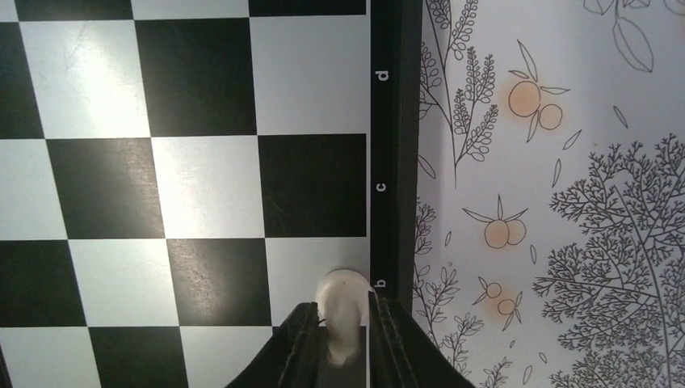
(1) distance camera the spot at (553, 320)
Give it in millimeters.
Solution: 133
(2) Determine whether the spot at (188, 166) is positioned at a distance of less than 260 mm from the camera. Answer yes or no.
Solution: Yes
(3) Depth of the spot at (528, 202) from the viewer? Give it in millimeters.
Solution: 122
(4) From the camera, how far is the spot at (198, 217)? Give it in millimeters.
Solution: 107
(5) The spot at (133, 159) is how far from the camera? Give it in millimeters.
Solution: 103
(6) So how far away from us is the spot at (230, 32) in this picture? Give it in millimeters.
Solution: 94
